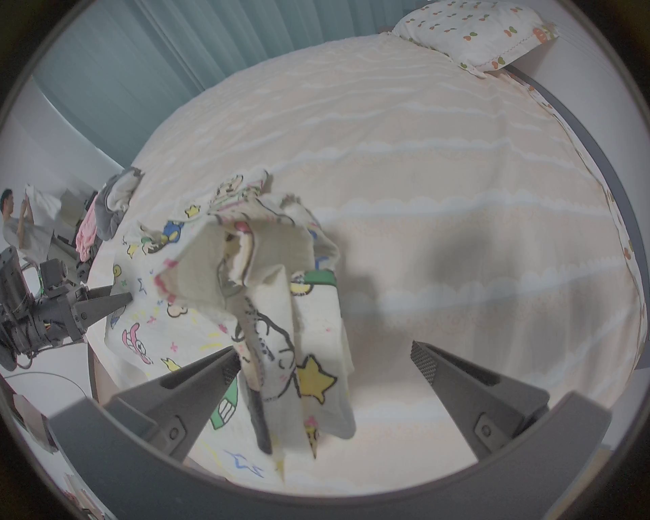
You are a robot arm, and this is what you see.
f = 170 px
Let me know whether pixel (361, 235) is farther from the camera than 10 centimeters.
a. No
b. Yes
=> b. Yes
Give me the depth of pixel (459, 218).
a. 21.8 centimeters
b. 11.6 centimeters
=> b. 11.6 centimeters
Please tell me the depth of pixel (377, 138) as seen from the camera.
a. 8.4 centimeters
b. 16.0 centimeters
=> b. 16.0 centimeters
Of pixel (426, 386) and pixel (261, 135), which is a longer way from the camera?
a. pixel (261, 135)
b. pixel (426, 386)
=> a. pixel (261, 135)
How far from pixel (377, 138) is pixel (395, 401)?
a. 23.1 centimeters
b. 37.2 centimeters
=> a. 23.1 centimeters
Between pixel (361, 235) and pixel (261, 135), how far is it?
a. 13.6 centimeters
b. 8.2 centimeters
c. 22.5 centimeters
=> c. 22.5 centimeters
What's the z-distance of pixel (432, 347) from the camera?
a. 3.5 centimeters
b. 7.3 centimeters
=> b. 7.3 centimeters
